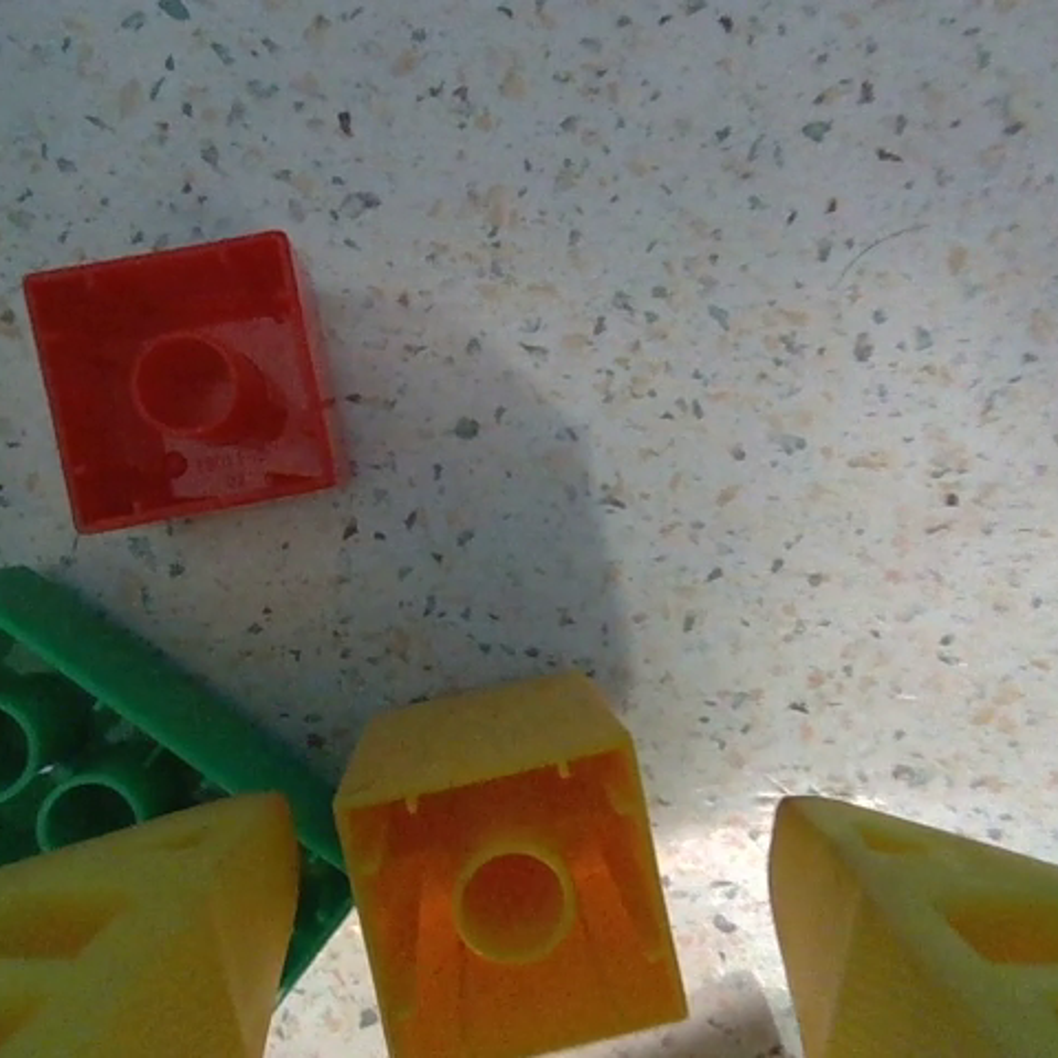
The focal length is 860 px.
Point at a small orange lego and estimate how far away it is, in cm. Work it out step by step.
Position in the image: (508, 893)
Opposite edges: (357, 905), (650, 841)
Size in pixels = √((650 − 357)² + (905 − 841)²) = 300 px
Physical size ≈ 3.1 cm
Distance = focal length × physical size / size in pixels = 860 × 3.1 / 300 = 8.9 cm
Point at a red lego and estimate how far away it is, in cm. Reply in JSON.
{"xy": [184, 382], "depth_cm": 11.0}
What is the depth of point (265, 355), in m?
0.120
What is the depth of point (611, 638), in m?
0.131
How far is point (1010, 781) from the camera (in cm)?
13.6
